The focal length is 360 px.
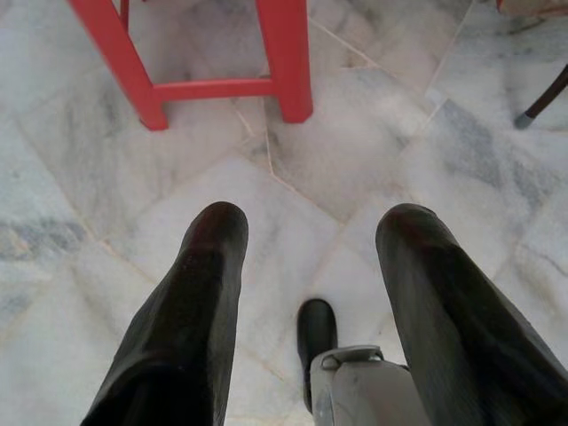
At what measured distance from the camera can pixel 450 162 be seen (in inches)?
27.81

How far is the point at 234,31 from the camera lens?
0.758 m

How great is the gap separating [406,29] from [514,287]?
560mm

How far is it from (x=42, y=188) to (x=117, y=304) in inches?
11.10

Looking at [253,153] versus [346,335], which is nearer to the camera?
[346,335]

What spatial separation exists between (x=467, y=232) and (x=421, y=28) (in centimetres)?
43.5

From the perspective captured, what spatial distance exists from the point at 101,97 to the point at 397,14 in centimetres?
64.4

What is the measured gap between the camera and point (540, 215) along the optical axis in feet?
2.253

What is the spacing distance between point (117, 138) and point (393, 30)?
24.18 inches

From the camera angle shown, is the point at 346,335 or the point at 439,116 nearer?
the point at 346,335

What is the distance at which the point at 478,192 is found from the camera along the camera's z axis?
697mm

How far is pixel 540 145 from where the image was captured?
2.323ft

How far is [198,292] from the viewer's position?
63 millimetres

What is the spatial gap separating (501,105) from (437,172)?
0.200m

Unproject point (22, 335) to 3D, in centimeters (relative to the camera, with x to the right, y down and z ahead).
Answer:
(-49.3, 22.2, 67.2)

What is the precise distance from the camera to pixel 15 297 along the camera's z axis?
0.683 meters

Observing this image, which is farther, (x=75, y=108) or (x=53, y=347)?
(x=75, y=108)

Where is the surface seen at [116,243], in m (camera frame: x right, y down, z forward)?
(-0.327, 0.054, 0.694)

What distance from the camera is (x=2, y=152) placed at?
0.729 metres

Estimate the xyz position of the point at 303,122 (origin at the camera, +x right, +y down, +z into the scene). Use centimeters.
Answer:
(3.4, -18.7, 72.0)

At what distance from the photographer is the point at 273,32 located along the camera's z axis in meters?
0.473
